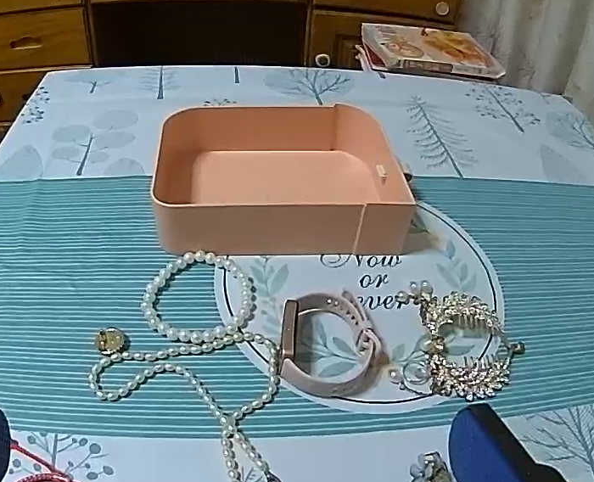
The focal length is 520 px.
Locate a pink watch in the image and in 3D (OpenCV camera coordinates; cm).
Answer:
(325, 352), at (1.8, 6.7, 31.2)

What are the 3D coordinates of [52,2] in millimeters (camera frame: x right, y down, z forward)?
(-536, -551, 1001)

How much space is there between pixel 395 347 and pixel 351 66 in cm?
97.3

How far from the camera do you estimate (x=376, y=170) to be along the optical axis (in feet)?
1.394

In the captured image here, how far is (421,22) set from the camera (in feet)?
3.587

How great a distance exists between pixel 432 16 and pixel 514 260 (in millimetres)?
879

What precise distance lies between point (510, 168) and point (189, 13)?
1.125 m

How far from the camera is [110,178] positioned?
41.4 centimetres

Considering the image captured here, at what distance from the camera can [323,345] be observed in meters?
0.316

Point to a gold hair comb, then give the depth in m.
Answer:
[465,352], 0.321 m

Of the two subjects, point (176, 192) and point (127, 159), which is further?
point (127, 159)

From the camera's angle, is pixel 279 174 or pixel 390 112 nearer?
pixel 279 174

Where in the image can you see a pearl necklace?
(202, 335)

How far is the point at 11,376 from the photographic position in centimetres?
27.4

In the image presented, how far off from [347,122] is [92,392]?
0.977ft

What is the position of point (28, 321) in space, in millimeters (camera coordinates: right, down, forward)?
(-174, 52, 305)

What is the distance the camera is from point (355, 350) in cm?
31.6

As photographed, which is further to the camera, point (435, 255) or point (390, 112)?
point (390, 112)

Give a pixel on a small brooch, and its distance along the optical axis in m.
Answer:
(431, 471), 0.259 m

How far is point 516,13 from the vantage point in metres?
0.916

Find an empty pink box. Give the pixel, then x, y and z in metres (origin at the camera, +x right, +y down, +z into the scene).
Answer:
(282,212), at (-0.009, -0.019, 0.341)

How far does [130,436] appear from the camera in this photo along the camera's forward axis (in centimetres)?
25.9
